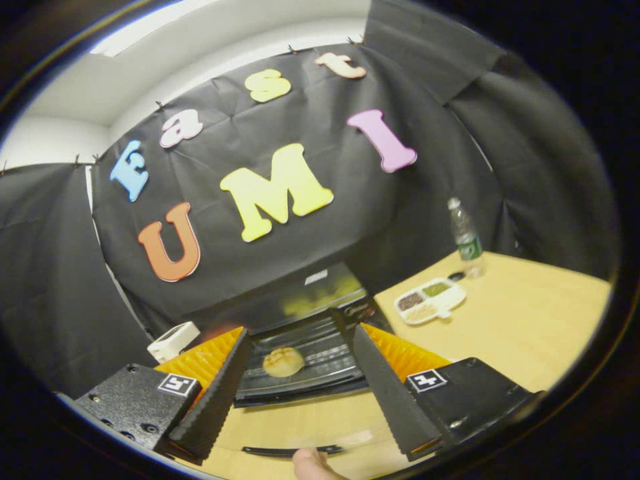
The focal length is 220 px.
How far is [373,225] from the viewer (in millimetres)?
702

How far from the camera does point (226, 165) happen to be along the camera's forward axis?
0.713m

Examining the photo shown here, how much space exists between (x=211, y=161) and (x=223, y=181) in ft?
0.408

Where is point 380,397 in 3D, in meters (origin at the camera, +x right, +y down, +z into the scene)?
(0.034, 0.089, 0.077)

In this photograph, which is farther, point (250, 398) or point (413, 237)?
point (413, 237)

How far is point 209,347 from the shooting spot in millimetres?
102

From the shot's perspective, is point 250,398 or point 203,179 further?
point 203,179

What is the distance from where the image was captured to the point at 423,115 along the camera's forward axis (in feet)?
2.222

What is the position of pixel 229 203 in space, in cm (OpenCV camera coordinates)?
(-32.5, -15.5, 71.7)

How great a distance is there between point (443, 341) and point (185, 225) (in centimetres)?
89.2

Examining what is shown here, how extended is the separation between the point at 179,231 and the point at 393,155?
0.868 metres

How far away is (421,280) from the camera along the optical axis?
23.42 inches

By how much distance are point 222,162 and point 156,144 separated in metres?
0.415

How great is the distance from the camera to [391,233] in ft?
2.296

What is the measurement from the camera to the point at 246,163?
717 mm

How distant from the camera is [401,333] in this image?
0.403 m
